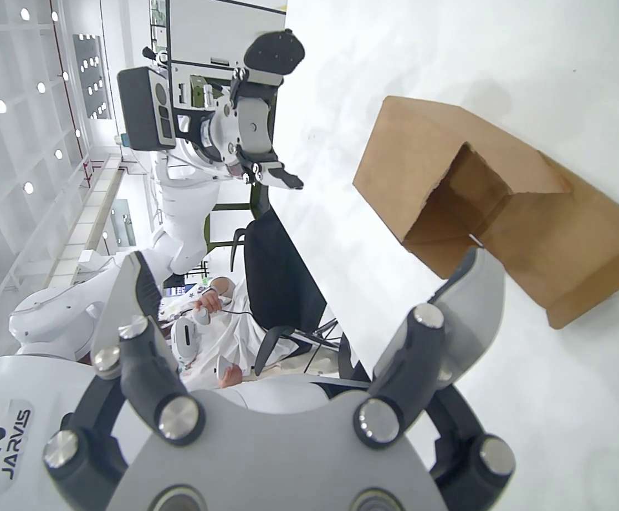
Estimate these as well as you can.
The carton near (x=496, y=199) is at a depth of 206 millimetres.
Looking at the point at (x=111, y=32) and the point at (x=528, y=322), the one further back is the point at (x=111, y=32).
With the point at (x=523, y=30) set to zero depth, the point at (x=267, y=385) sits at 363 millimetres.
